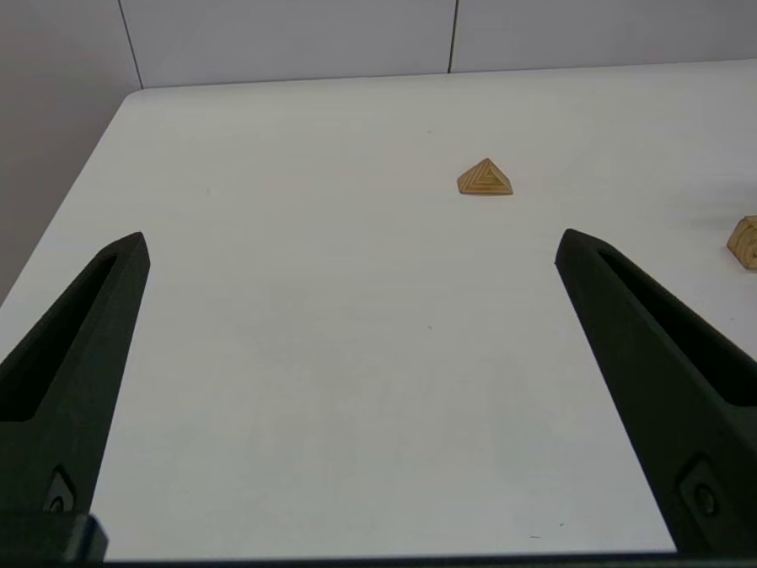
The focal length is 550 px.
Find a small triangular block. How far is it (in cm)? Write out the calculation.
Pixel: (483, 181)
Endpoints: (459, 176), (506, 176)
Size in the image = 506 - 459 = 47 px
True size ≈ 4.1 cm
Distance = focal length · true size / size in the image = 550 · 4.1 / 47 = 48.0 cm
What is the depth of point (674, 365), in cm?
8.3
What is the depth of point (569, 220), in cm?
46.2
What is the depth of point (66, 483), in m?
0.07
